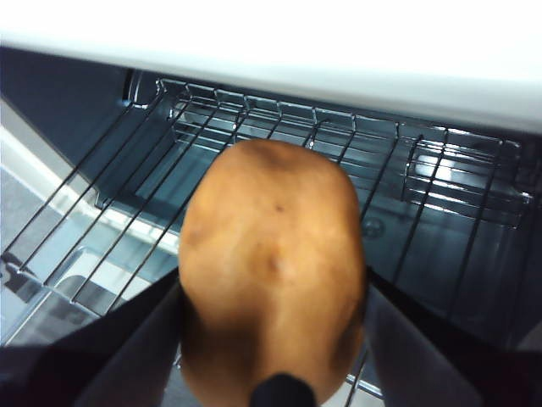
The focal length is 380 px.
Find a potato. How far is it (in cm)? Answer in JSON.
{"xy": [272, 267], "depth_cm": 9.9}
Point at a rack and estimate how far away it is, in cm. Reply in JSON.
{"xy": [437, 169], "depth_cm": 26.9}
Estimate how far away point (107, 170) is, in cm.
28.0
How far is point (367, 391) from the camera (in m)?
0.21
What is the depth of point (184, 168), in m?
0.31
